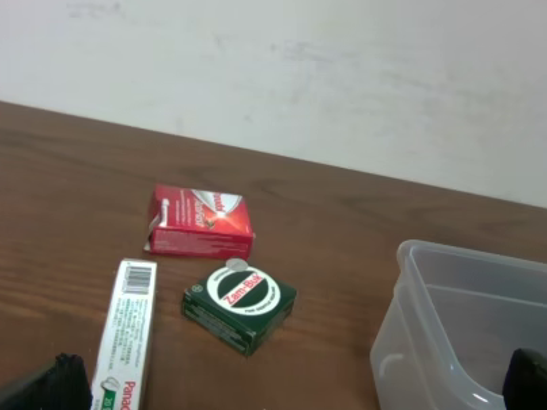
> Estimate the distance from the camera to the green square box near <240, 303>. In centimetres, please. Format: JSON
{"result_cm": 31.8}
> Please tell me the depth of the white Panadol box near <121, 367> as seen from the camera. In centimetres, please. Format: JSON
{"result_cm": 22.2}
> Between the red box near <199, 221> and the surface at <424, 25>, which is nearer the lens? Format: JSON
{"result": "red box near <199, 221>"}
